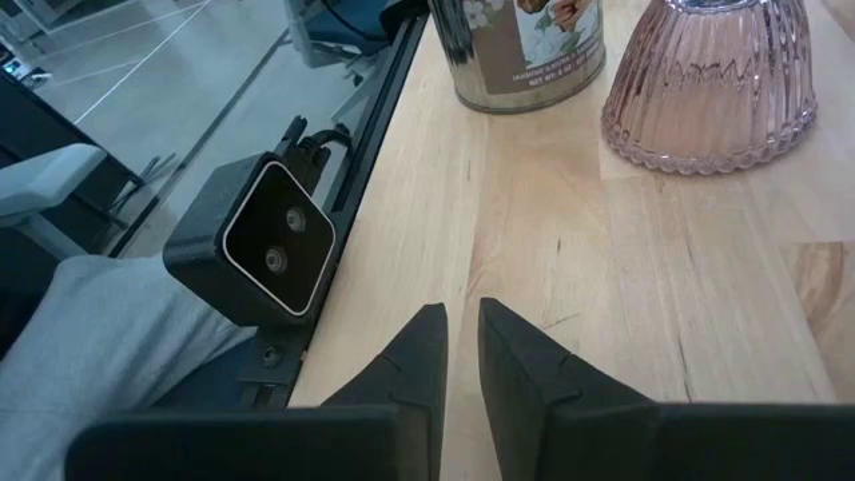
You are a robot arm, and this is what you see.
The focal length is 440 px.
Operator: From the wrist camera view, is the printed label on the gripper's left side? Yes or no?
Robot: No.
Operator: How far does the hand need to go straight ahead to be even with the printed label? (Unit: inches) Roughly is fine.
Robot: 4 in.
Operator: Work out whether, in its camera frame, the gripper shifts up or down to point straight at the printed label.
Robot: Up.
